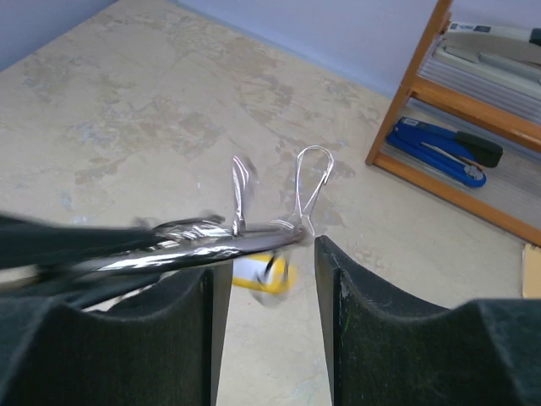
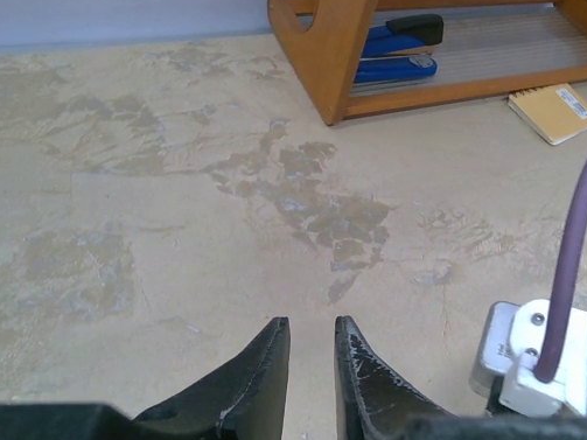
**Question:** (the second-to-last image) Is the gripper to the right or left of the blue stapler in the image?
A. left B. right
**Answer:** A

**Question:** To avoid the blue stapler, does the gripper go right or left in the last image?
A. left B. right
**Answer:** A

